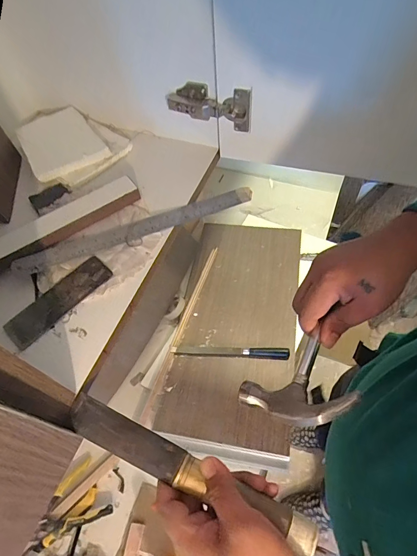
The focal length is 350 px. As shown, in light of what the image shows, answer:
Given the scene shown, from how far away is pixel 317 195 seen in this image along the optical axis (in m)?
1.355

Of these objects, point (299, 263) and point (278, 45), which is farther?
point (299, 263)

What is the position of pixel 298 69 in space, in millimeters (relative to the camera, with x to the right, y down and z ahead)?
(103, -239, 397)

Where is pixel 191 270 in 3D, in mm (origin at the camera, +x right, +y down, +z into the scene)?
(-58, -25, 1160)

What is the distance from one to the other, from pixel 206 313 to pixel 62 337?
0.674 m

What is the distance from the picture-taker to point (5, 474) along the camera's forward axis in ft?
0.847

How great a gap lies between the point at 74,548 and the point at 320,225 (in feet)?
3.817

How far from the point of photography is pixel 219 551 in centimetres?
25.9

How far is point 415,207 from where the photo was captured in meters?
0.338

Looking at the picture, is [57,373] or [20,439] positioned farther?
[57,373]

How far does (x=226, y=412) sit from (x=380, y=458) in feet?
2.161

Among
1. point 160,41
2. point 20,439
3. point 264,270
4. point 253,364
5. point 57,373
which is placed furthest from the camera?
point 264,270

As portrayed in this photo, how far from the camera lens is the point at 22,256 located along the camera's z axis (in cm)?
43.3

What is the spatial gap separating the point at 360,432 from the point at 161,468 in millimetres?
185

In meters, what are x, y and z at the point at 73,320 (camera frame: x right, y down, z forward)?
(-0.159, 0.050, 0.408)

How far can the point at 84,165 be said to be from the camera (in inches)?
21.08

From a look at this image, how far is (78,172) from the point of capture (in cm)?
53.3

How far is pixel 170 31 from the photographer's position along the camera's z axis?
452mm

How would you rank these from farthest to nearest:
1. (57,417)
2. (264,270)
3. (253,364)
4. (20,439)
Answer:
(264,270), (253,364), (57,417), (20,439)

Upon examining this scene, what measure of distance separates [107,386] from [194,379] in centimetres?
23.5

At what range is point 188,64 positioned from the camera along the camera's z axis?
1.550 feet

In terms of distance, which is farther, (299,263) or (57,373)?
(299,263)

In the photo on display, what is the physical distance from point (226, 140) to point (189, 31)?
0.149 metres
